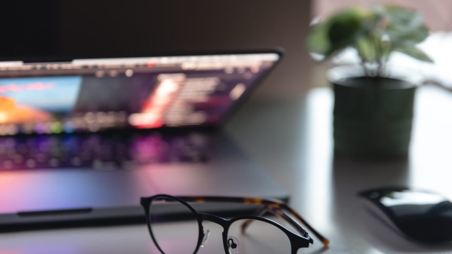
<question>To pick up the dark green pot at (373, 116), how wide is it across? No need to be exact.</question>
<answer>Just about 3 inches.</answer>
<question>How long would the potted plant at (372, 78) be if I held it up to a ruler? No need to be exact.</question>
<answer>close to 6 inches</answer>
